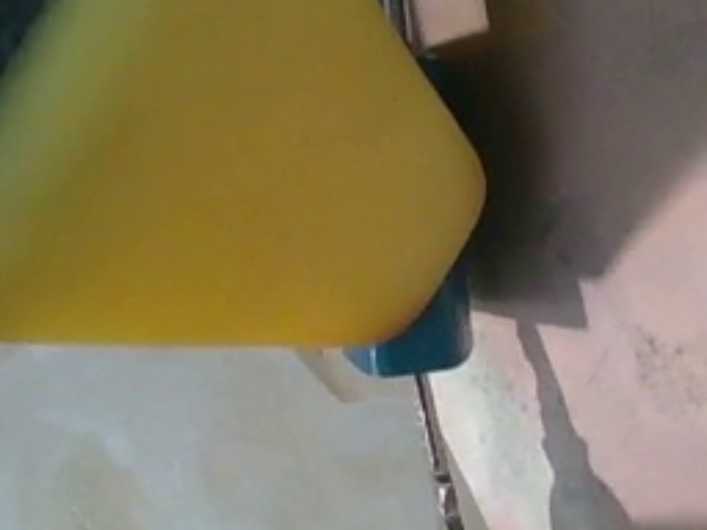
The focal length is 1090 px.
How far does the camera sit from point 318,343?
80mm

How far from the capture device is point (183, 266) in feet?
0.217

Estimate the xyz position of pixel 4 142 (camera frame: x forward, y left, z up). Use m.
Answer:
(0.057, 0.018, 0.006)

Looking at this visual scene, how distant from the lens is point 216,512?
0.189 meters

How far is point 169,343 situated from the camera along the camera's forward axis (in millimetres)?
70

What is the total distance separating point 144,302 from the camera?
6.5cm

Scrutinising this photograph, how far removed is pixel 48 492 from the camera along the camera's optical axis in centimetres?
19.7

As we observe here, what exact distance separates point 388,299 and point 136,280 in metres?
0.023

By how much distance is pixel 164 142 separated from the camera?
0.062m

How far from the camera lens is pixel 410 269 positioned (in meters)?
0.082

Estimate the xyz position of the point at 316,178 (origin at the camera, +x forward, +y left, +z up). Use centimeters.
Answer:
(7.1, 0.2, 0.6)

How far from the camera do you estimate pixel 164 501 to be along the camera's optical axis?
192 millimetres

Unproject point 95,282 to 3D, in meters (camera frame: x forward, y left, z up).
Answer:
(0.062, 0.014, -0.001)
